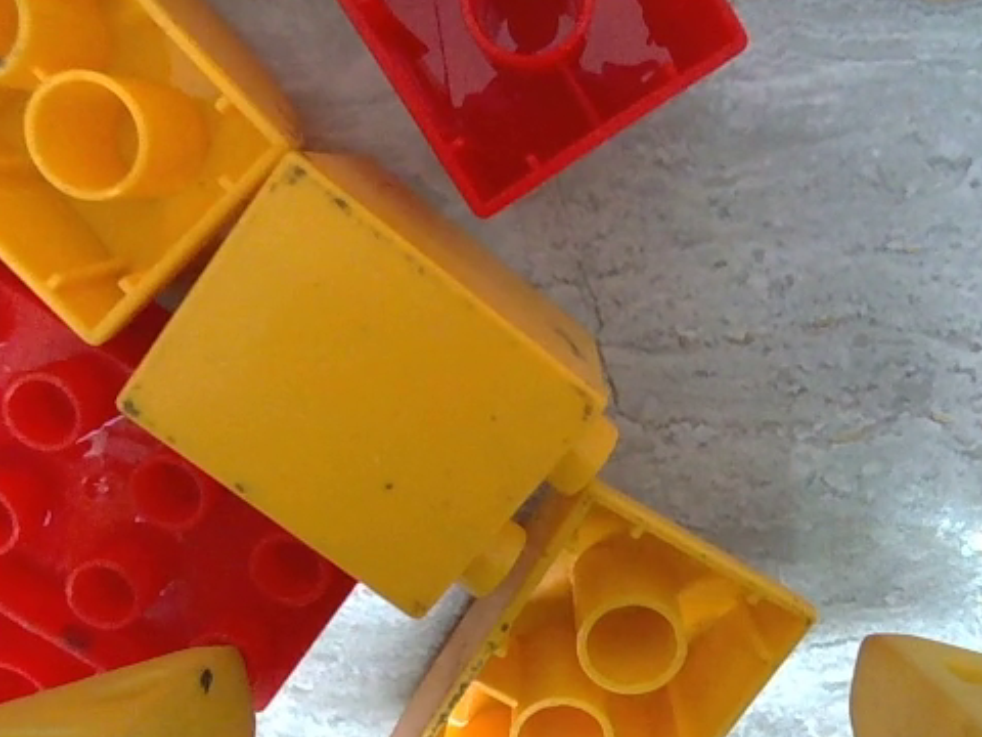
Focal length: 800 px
Query: Cropping away the upper part of the picture bit by bit, which of the upturned yellow brick at (594, 676) or the legos at (369, 379) is the last to remain?
Result: the upturned yellow brick
Query: To have a horizontal scan of the image reach the legos at (369, 379) before the upturned yellow brick at (594, 676), should it begin at the right or left edge?
Result: left
Query: When the legos at (369, 379) and the upturned yellow brick at (594, 676) are slid together sideways, which edge of the legos at (369, 379) makes contact, left or right?
Result: right
